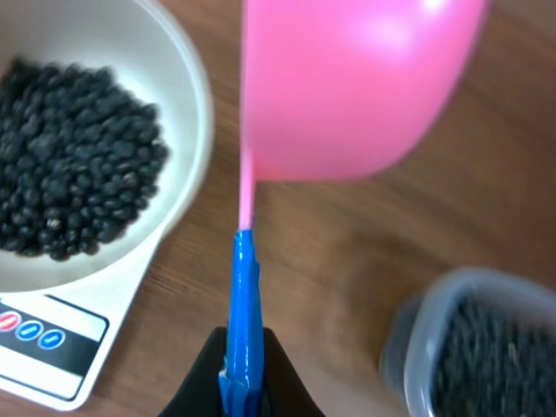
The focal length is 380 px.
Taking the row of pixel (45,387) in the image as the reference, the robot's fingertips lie above it.
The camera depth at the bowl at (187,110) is 208 millimetres.
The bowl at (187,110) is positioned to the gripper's left.
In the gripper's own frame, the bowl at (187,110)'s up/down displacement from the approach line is 34 millimetres up.
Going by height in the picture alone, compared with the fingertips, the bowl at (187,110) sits higher.
